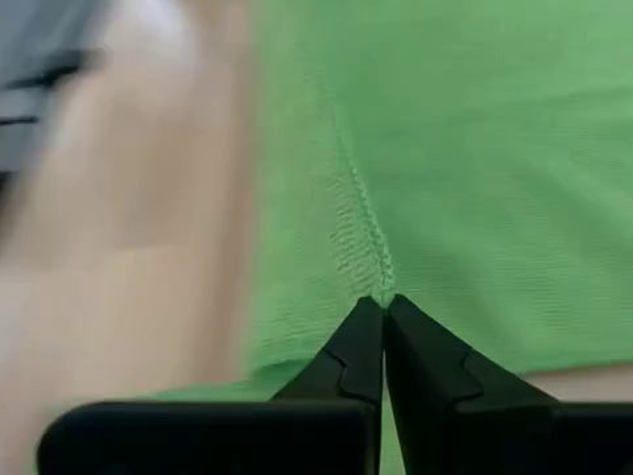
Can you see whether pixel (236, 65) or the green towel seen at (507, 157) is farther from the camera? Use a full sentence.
Of pixel (236, 65) and the green towel seen at (507, 157), the camera is farther from pixel (236, 65).
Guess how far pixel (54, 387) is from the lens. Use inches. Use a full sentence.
Along the camera's viewing axis, pixel (54, 387) is 9 inches out.
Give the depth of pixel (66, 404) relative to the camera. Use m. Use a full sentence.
The z-distance from the camera to pixel (66, 404) is 0.21 metres.
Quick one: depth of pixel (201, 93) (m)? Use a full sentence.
The z-distance from the camera to pixel (201, 93) is 0.32 metres.
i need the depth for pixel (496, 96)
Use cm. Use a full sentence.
From the lens, pixel (496, 96) is about 24 centimetres away.
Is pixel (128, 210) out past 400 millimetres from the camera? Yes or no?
no
